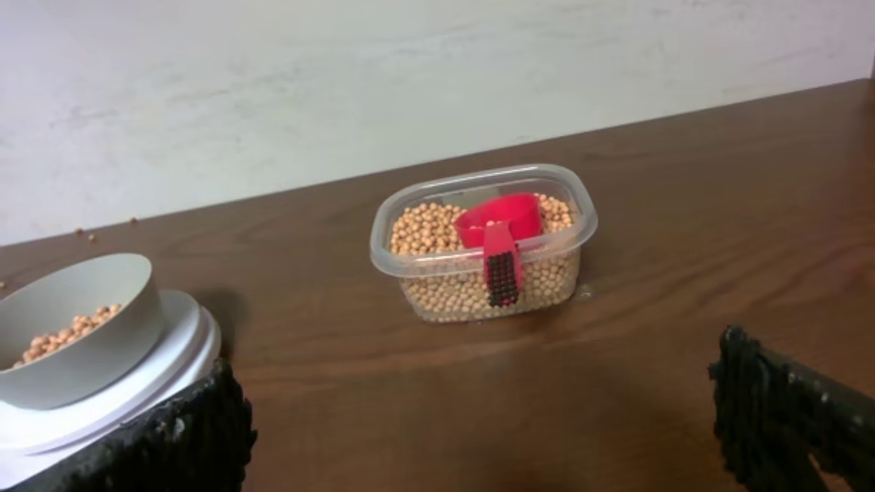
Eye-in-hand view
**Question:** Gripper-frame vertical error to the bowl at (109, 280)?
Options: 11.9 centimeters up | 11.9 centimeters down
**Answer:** 11.9 centimeters down

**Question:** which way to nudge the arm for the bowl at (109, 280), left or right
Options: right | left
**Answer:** left

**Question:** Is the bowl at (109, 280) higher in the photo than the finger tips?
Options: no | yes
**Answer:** yes

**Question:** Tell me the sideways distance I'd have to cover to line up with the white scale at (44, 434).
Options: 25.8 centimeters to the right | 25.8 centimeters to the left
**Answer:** 25.8 centimeters to the left

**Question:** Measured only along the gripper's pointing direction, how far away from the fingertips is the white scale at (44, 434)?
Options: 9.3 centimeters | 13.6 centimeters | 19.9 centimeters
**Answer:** 13.6 centimeters

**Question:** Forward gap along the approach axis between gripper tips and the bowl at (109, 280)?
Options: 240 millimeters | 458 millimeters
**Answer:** 240 millimeters

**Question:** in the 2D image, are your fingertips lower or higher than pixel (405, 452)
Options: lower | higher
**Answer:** higher

